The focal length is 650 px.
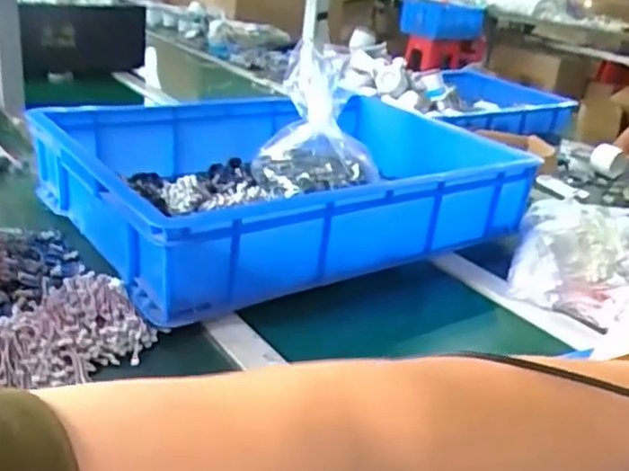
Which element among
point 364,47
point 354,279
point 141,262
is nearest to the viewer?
point 141,262

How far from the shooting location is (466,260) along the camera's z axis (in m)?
0.906

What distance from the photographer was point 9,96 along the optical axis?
4.030 ft

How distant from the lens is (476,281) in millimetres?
865

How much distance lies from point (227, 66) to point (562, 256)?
1.515 meters

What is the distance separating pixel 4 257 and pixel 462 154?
0.781 metres

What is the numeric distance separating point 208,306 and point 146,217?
119 mm

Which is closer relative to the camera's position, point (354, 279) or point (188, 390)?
point (188, 390)

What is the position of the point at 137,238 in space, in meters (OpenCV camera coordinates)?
(-0.174, 0.003, 0.640)

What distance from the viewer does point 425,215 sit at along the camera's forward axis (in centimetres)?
82.5

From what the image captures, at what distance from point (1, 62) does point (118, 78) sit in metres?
0.481

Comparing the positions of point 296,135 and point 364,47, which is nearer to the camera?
point 296,135

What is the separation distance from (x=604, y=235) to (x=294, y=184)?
431 millimetres

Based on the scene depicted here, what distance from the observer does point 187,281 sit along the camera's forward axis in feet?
2.180

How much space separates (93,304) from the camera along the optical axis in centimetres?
65.5

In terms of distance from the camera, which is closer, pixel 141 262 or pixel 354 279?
pixel 141 262

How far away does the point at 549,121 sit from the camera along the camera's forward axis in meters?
1.594

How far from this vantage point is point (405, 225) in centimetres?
81.2

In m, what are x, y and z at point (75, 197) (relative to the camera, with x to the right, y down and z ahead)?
(-0.306, -0.049, 0.838)

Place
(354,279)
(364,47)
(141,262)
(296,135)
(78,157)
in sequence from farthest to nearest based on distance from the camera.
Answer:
1. (364,47)
2. (296,135)
3. (354,279)
4. (78,157)
5. (141,262)

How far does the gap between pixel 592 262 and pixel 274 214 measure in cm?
42.4

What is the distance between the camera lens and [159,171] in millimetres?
1044

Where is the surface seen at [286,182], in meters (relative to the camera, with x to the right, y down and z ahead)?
(-0.041, -0.077, 0.938)
